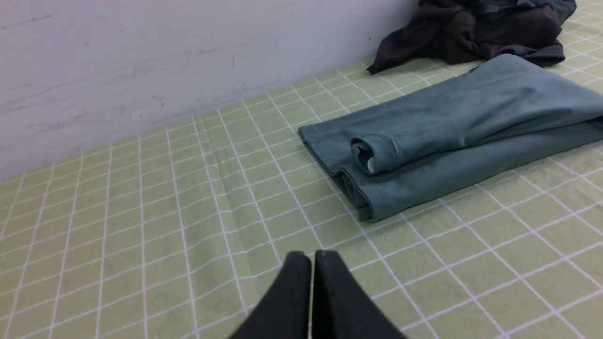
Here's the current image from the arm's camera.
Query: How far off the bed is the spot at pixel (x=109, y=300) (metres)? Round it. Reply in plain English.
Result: Its height is 0.00 metres.
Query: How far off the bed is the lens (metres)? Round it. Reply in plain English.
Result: It's 0.33 metres up.
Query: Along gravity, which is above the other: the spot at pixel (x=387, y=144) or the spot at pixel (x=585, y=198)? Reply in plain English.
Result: The spot at pixel (x=387, y=144) is higher.
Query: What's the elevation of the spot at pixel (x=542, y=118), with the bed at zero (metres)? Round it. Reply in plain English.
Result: Its height is 0.05 metres.
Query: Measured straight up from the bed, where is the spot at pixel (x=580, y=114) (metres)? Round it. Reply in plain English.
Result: Its height is 0.04 metres.
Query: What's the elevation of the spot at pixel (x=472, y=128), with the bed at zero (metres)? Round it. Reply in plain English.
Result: It's 0.05 metres up.
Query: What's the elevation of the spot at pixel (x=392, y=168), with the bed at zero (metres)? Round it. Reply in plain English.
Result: Its height is 0.04 metres.
